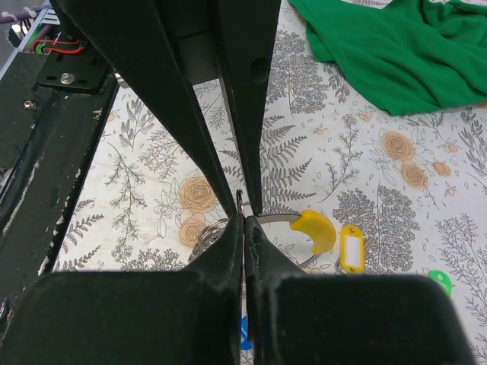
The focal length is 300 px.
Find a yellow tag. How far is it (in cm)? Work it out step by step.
Pixel: (352, 261)
Edge pixels: (340, 249), (363, 249)
Span in the image = 363 - 340 = 23 px
True span ≈ 2.2 cm
Depth = focal length × true span / span in the image = 300 × 2.2 / 23 = 28.7 cm
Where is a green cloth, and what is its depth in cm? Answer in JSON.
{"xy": [412, 55], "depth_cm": 36.5}
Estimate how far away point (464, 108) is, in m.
0.386
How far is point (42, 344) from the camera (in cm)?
3.0
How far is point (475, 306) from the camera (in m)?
0.270
